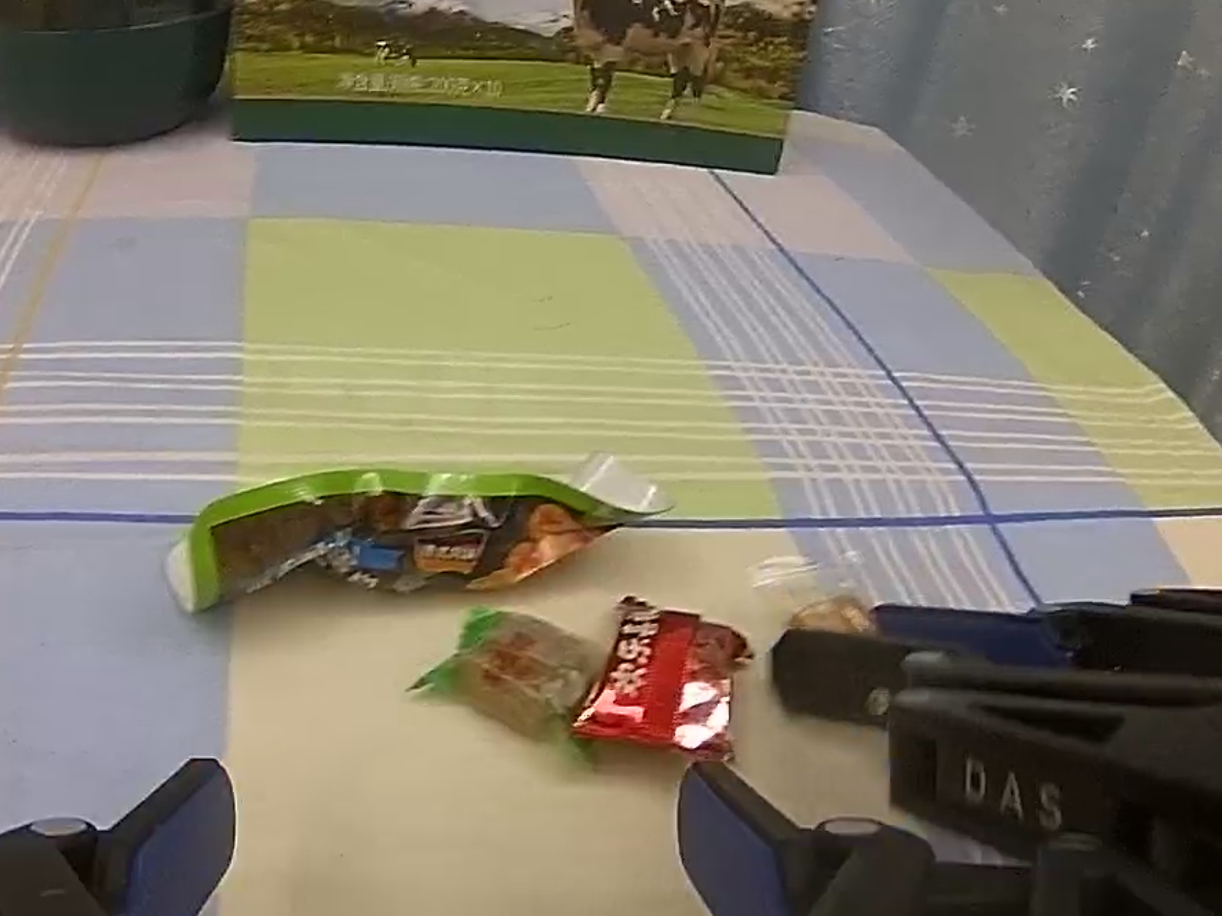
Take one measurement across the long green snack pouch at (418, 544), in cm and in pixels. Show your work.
Real span ≈ 2.6 cm
Edges: (413, 470), (421, 587)
Span in pixels = √((421 - 413)² + (587 - 470)²) = 117 px
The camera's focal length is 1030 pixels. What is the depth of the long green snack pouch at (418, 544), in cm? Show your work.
Distance from the camera = focal length · real span / span in pixels = 1030 · 2.6 / 117 = 22.9 cm
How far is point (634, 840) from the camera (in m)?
0.196
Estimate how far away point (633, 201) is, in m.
0.435
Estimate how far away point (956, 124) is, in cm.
68.7
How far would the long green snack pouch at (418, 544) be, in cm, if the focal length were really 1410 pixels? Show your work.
Distance from the camera = focal length · real span / span in pixels = 1410 · 2.6 / 117 = 31.3 cm
